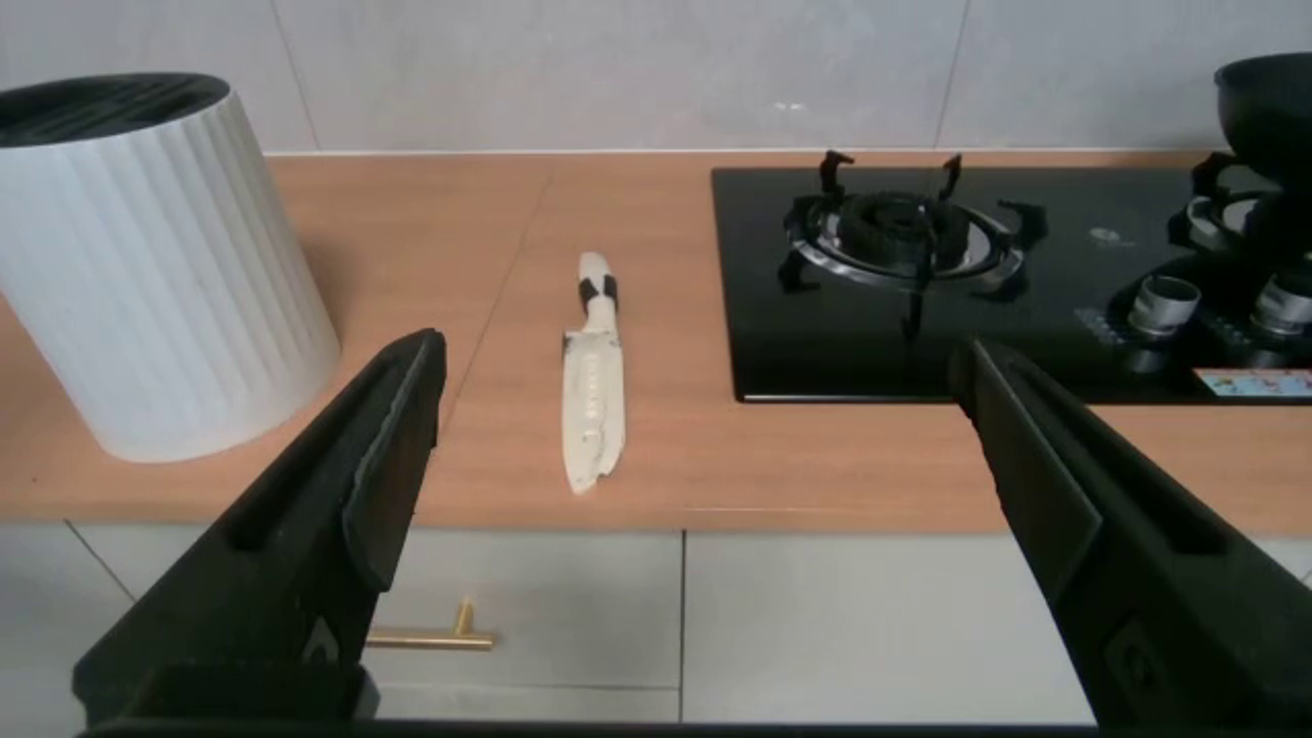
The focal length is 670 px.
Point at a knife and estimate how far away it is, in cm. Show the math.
Position in the image: (591, 374)
Edge pixels: (562, 374), (624, 374)
Span in the image = 624 - 562 = 62 px
Real span ≈ 4.1 cm
Distance = focal length × real span / span in the image = 670 × 4.1 / 62 = 44.3 cm
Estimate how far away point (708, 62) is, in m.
0.804
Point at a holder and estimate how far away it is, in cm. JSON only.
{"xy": [154, 257], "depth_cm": 35.6}
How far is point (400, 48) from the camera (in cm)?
80.4
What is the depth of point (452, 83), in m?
0.830
